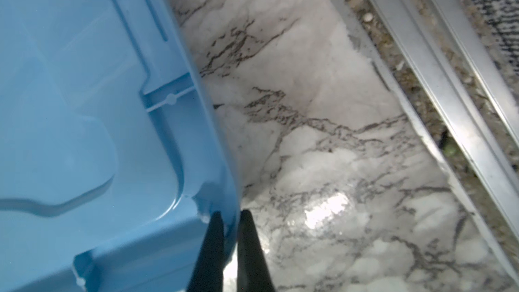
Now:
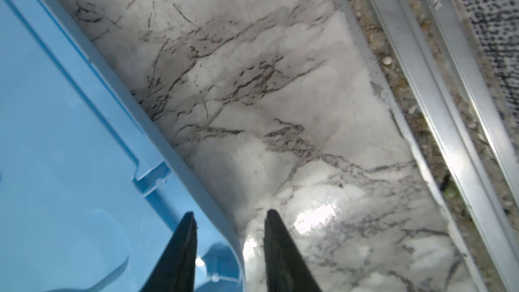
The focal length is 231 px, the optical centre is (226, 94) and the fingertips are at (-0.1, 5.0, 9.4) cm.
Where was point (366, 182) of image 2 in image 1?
[356, 144]
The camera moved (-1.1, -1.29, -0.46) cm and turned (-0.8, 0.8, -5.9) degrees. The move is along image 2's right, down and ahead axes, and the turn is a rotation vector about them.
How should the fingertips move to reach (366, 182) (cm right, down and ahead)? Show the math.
In image 1: (356, 144)
Lens distortion: small
Corrected for the turn = (356, 144) rotated by (0.8, -0.8, 5.9) degrees = (346, 153)
Shift in y = 153 − 182 = -29 px
Pixels from centre = 153 − 94 = 59 px
Depth = (focal length × move down − pixels from centre × move ahead) / shift = (231 × (-1.29) − 59 × (-0.46)) / (-29) = (-297.99 − (-27.14)) / (-29) = -270.85 / (-29) = 9.3 cm
Right of the camera ≈ 5.7 cm
Down from the camera ≈ 3.4 cm
From the fingertips = (right, down, depth) − fingertips = (5.7, 3.4, 9.3) − (-0.1, 5.0, 9.4) = (5.8, -1.6, -0.1) cm
Is that point where the fingertips would close? no
